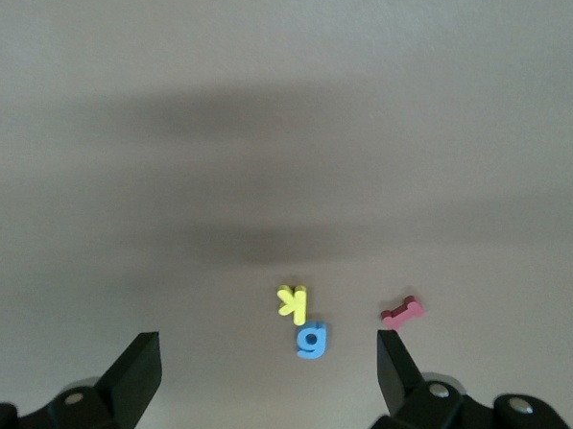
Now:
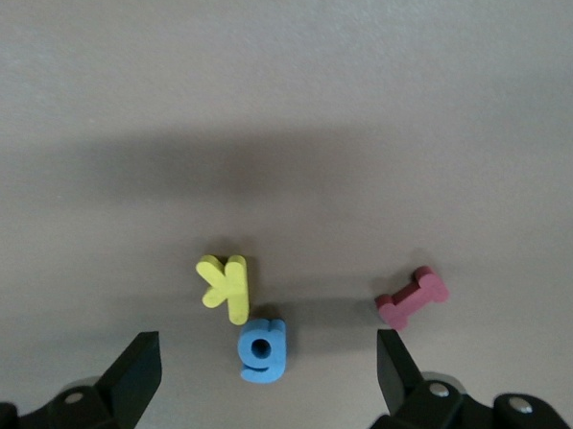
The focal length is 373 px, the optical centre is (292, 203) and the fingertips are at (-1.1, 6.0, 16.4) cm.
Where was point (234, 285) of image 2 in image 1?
[299, 303]
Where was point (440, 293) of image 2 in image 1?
[419, 312]
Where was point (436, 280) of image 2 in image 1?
[417, 304]
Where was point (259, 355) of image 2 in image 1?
[309, 343]
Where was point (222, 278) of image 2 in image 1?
[292, 299]
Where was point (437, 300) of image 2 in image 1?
[417, 316]
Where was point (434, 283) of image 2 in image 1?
[416, 306]
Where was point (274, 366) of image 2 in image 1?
[318, 348]
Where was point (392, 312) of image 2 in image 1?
[390, 321]
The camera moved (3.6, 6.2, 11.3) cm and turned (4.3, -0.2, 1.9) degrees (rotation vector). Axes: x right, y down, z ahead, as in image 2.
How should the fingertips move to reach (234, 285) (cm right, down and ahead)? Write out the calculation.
In image 1: (299, 303)
Lens distortion: small
Corrected for the turn = (299, 303) rotated by (-4.3, 0.2, -1.9) degrees = (304, 333)
Shift in x = 304 − 234 = 70 px
Pixels from centre = 304 − 292 = 12 px
Depth = (focal length × move right − pixels from centre × move ahead) / shift = (373 × 3.6 − 12 × 11.3) / 70 = (1342.8 − 135.6) / 70 = 1207.2 / 70 = 17.2 cm
Right of the camera = (x − centre x) × depth / focal length = (234 − 292) × 17.2 / 373 = -2.7 cm
Down from the camera = (y − centre y) × depth / focal length = (285 − 203) × 17.2 / 373 = 3.8 cm
Offset = (right, down, depth) − fingertips = (-2.7, 3.8, 17.2) − (-1.1, 6.0, 16.4) = (-1.6, -2.2, 0.8) cm
Between the fingers? no
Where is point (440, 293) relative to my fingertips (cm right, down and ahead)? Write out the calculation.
In image 1: (419, 312)
Lens distortion: small
Corrected for the turn = (419, 312) rotated by (-4.3, 0.2, -1.9) degrees = (428, 339)
Shift in y = 339 − 293 = 46 px
Pixels from centre = 339 − 203 = 136 px
Depth = (focal length × move down − pixels from centre × move ahead) / shift = (373 × 6.2 − 136 × 11.3) / 46 = (2312.6 − 1536.8) / 46 = 775.8 / 46 = 16.9 cm
Right of the camera = (x − centre x) × depth / focal length = (440 − 292) × 16.9 / 373 = 6.7 cm
Down from the camera = (y − centre y) × depth / focal length = (293 − 203) × 16.9 / 373 = 4.1 cm
Offset = (right, down, depth) − fingertips = (6.7, 4.1, 16.9) − (-1.1, 6.0, 16.4) = (7.8, -1.9, 0.5) cm
Between the fingers? no
